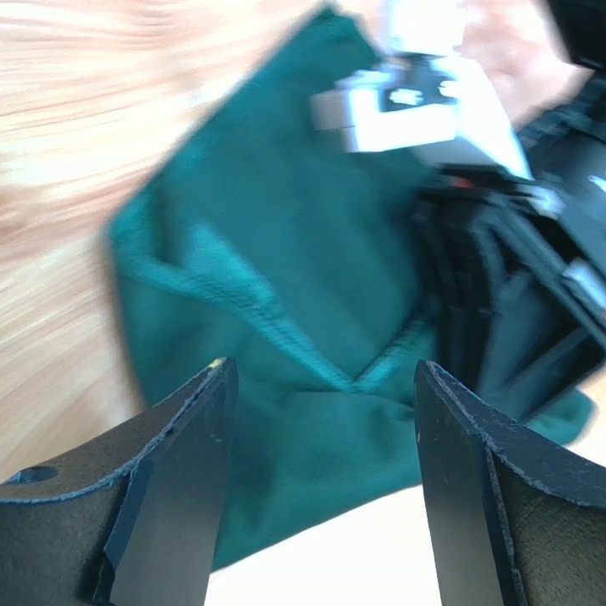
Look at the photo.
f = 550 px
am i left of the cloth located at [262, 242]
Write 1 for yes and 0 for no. 0
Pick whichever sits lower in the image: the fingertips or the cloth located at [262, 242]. The fingertips are lower in the image.
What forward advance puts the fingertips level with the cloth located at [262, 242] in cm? It's 10.0 centimeters.
